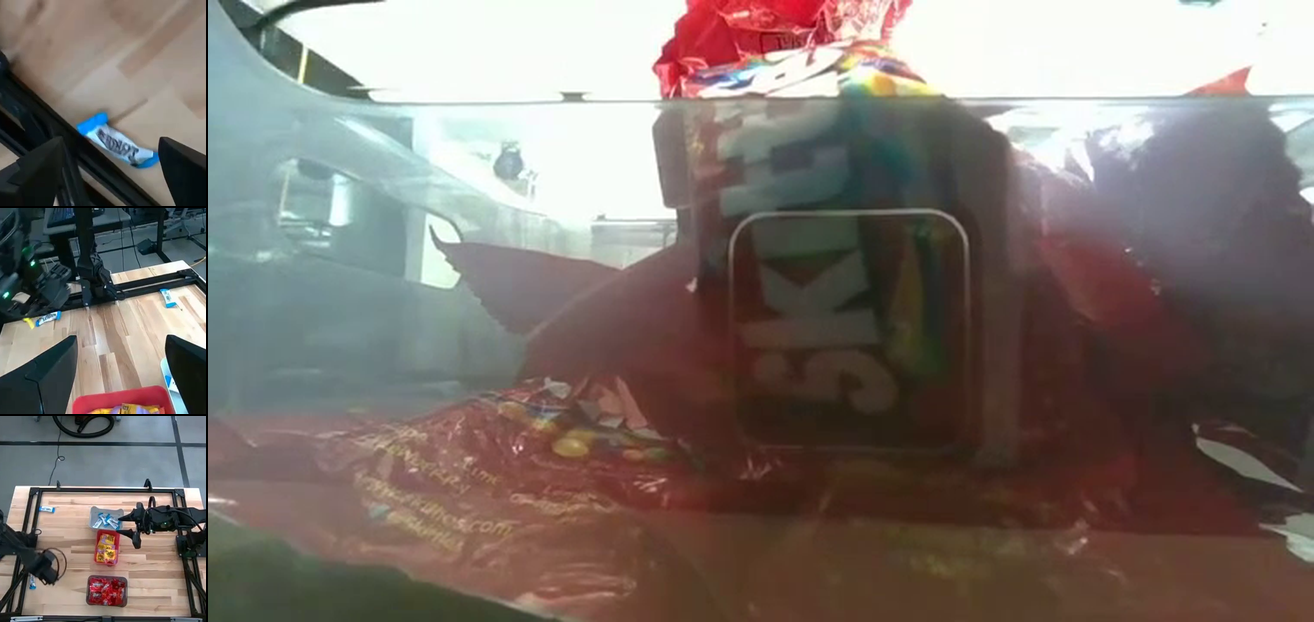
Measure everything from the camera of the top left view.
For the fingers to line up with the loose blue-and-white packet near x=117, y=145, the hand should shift 0.012 metres to the right.
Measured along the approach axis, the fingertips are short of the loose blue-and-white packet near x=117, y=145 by 0.082 metres.
